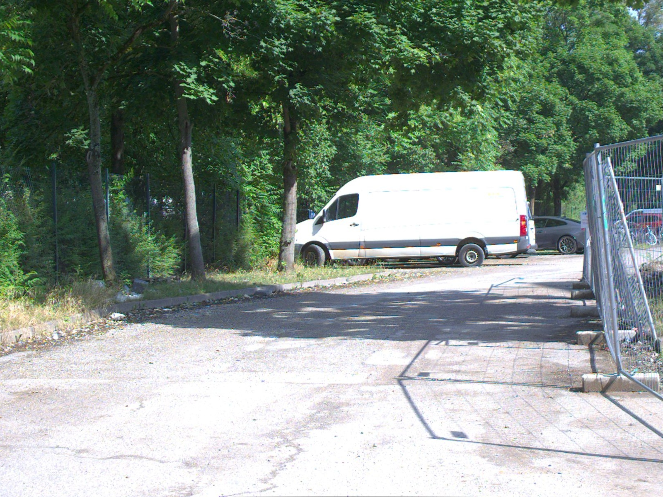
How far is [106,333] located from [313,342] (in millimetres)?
2773

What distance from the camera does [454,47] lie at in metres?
28.6

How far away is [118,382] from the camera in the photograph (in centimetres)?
1281

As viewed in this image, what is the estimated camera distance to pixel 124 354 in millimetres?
15058

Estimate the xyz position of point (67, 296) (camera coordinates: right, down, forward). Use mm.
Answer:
(-3511, 637, 18898)

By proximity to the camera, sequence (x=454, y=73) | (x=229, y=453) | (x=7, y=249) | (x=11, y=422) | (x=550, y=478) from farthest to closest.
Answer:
1. (x=454, y=73)
2. (x=7, y=249)
3. (x=11, y=422)
4. (x=229, y=453)
5. (x=550, y=478)

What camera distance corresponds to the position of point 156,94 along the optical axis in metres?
26.9

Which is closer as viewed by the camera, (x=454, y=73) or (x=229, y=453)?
(x=229, y=453)

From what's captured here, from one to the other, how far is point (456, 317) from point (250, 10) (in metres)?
8.35

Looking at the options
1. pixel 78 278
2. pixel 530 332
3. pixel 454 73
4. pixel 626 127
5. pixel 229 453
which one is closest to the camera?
pixel 229 453

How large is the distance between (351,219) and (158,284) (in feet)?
54.5

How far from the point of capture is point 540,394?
38.6 ft

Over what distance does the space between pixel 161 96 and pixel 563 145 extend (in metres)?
38.8

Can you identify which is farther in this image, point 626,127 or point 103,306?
point 626,127

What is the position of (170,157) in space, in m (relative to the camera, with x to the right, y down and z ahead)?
(-4.21, -2.37, 37.30)

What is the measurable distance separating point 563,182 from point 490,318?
51178 millimetres

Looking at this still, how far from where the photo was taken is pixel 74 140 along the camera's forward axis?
2974 centimetres

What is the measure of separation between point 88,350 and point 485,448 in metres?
7.13

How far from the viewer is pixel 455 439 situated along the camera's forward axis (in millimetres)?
9623

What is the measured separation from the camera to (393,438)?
9.73 m

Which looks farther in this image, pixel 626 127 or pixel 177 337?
pixel 626 127

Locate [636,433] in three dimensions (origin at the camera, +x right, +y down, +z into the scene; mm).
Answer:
(2098, 1264, 9763)

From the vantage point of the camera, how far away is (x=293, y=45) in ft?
83.3
